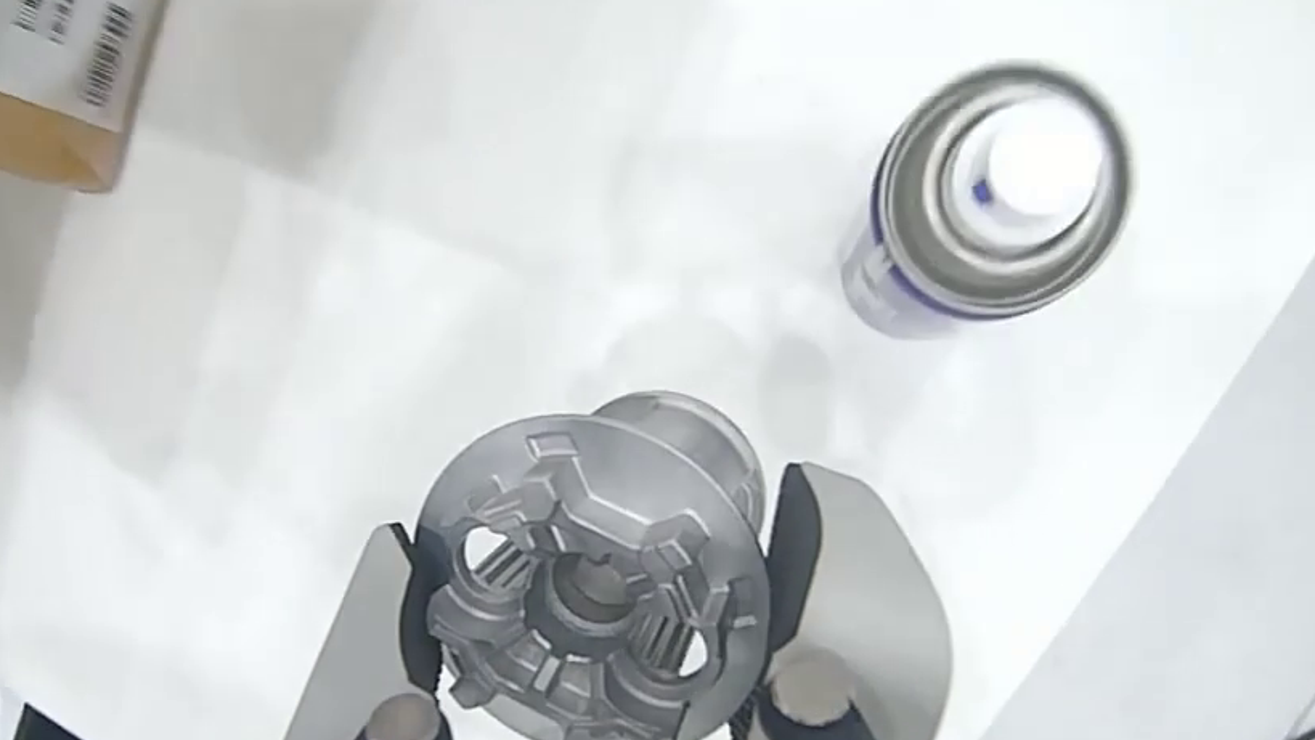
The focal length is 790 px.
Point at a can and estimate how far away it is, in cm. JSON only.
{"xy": [997, 209], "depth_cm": 12.5}
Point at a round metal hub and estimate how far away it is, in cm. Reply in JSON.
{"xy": [598, 609], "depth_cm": 11.8}
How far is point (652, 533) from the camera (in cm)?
11.0
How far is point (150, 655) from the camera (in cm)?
31.6
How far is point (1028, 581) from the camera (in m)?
0.238
